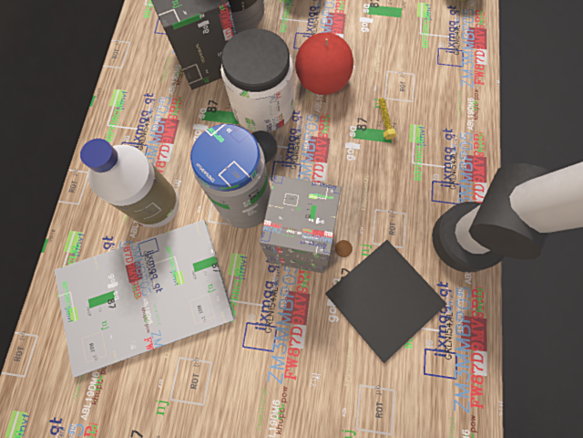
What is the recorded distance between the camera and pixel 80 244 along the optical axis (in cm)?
49.5

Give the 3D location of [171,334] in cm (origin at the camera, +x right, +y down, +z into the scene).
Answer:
(-14.1, 13.6, 45.1)

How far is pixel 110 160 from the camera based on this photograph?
361 millimetres

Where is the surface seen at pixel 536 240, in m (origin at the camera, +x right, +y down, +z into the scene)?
(0.216, 0.019, 0.331)

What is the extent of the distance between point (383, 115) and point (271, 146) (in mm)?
166

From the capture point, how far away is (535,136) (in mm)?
1186

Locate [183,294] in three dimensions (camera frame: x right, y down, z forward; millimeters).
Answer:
(-131, 91, 464)

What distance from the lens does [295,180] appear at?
387 mm

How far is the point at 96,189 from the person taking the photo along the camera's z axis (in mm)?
393

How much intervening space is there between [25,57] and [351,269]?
0.600 m

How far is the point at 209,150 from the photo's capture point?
36.4 centimetres

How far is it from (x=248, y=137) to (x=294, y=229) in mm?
100

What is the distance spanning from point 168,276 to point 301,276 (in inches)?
6.52

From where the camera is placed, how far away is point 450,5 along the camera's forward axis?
58.9 cm

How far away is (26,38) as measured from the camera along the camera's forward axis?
1.969 feet

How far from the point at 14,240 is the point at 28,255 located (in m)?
0.047

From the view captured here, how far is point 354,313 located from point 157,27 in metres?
0.514

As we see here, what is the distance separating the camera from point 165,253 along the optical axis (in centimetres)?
47.9
